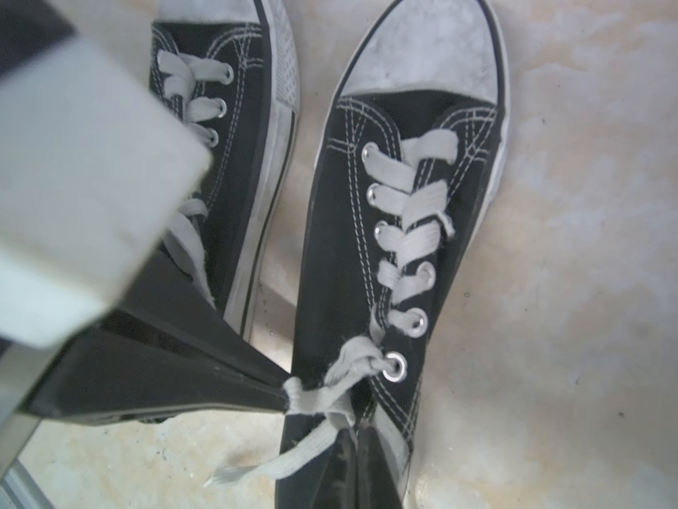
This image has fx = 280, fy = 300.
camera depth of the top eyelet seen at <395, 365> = 10.2 cm.
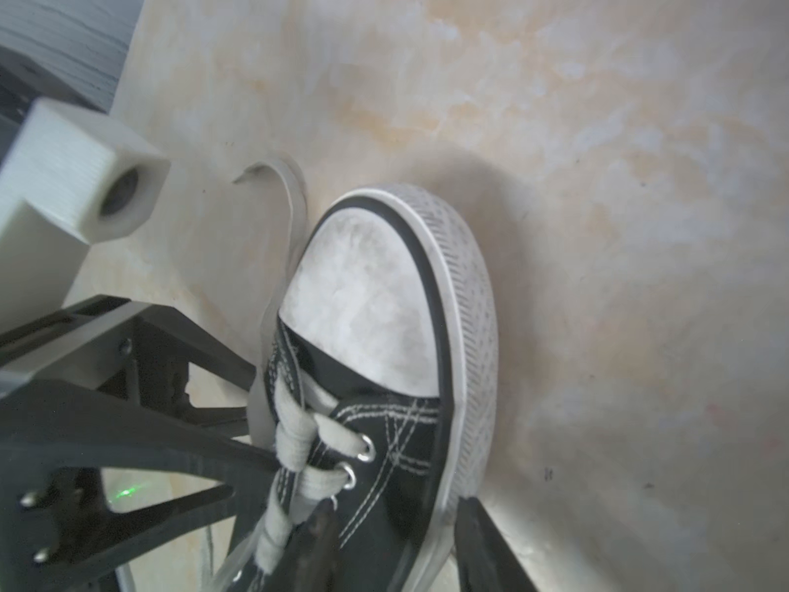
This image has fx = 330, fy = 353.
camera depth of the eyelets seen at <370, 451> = 10.2 cm.
